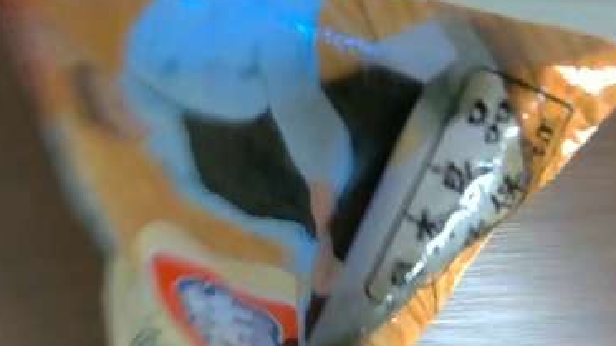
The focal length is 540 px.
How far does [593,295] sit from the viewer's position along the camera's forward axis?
221mm

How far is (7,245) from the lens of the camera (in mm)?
171

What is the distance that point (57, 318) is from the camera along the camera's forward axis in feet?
0.596

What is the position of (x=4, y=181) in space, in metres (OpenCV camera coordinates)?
(-0.093, 0.003, 0.165)

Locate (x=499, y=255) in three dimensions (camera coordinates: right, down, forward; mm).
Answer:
(74, 32, 206)

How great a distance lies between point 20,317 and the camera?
0.179 m

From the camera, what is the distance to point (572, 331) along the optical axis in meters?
0.225

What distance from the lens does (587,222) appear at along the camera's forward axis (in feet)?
0.686

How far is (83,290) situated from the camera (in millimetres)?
180

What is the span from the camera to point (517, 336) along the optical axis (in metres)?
0.220

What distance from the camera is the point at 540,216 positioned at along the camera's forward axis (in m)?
0.204
